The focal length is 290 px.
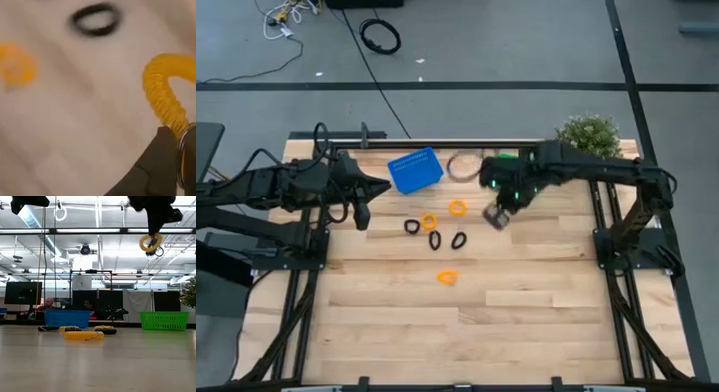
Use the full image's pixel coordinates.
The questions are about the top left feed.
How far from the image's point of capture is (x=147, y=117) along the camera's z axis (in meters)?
0.344

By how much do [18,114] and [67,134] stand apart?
6.6 cm

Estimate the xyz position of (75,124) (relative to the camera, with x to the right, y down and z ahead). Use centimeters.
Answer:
(-2.6, 3.2, 36.7)

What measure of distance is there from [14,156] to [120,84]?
163 millimetres

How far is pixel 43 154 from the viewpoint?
0.382 m

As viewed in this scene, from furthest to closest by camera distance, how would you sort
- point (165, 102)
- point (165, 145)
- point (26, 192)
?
point (26, 192) → point (165, 102) → point (165, 145)

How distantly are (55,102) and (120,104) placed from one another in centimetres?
7.9

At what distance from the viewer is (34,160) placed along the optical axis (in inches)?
15.21

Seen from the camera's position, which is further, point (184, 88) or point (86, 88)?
point (86, 88)

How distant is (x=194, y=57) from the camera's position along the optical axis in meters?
0.321

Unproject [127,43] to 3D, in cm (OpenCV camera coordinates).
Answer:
(3.5, -6.3, 33.7)

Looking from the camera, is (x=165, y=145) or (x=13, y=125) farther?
(x=13, y=125)

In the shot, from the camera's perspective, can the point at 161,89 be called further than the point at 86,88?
No

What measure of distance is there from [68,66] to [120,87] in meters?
0.067

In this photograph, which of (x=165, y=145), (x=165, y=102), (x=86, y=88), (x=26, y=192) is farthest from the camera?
(x=26, y=192)

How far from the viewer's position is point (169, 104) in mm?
107

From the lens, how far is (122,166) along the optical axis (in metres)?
0.361

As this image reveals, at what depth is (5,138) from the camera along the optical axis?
39.0 cm

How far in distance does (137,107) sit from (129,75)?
39 millimetres

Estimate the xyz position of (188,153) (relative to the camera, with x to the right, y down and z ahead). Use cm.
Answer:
(2.6, 1.6, 8.1)

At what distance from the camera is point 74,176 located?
378mm

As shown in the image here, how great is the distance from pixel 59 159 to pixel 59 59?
12.4 cm

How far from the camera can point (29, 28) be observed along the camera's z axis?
361mm
